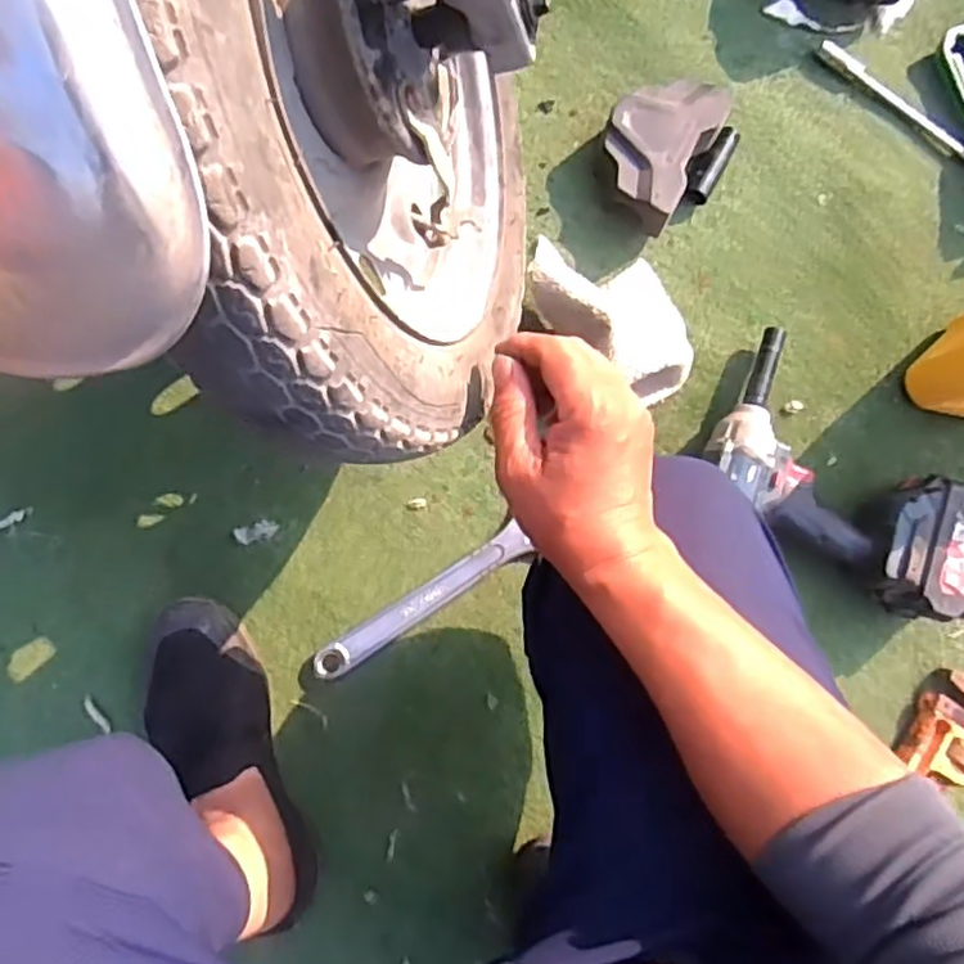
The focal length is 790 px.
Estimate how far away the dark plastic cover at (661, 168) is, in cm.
74.5
